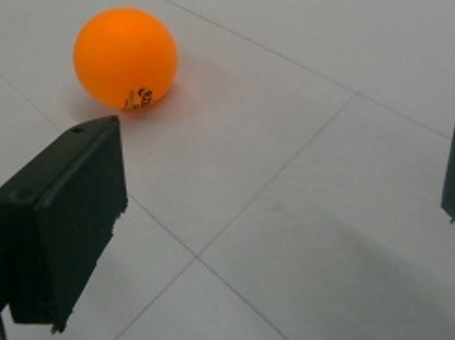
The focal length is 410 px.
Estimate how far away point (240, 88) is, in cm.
17.7
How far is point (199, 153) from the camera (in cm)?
15.4
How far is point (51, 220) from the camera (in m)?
0.065
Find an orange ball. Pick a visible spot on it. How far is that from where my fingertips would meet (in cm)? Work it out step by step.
Where the fingertips would meet: pixel (278, 142), depth ~ 11.2 cm
Orange ball: pixel (125, 45), depth ~ 14.6 cm
Ahead = object depth - fingertip depth = 14.6 - 11.2 = 3.4 cm
Right of the fingertips ~ -5.3 cm
Down from the fingertips ~ -3.3 cm
Straight-line distance = sqrt(ahead**2 + right**2 + down**2) = sqrt(3.4**2 + (-5.3)**2 + (-3.3)**2) = 7.1 cm
